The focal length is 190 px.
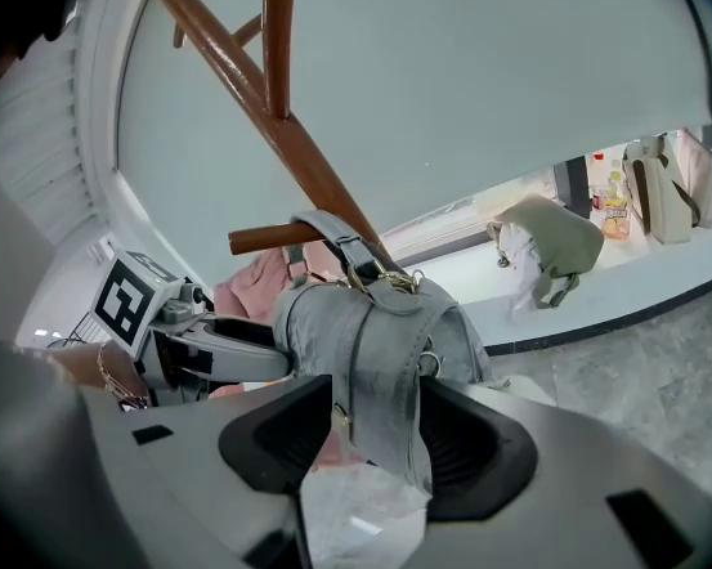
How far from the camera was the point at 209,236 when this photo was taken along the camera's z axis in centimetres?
112.3

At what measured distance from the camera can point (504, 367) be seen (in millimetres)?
605

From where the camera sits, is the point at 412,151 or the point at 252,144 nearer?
the point at 412,151

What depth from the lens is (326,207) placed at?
0.159 m

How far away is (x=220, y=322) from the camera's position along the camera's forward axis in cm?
20.5

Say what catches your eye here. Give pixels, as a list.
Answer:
- curved white ledge [605,292]
- bag [377,339]

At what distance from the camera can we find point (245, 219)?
2.944 feet

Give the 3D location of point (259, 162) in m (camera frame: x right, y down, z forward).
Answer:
(-0.391, -0.478, 0.666)

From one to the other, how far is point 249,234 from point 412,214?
22.99 inches

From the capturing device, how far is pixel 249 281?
2.720 ft

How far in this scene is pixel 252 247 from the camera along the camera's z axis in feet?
0.436

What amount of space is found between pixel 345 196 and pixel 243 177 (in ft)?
2.778

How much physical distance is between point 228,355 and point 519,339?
796 millimetres

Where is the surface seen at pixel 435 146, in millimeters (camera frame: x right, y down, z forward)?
(217, -390, 449)

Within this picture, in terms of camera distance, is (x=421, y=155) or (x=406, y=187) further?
(x=406, y=187)

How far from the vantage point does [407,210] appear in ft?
1.996

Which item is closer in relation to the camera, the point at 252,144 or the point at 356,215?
the point at 356,215

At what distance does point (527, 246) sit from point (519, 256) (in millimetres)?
50
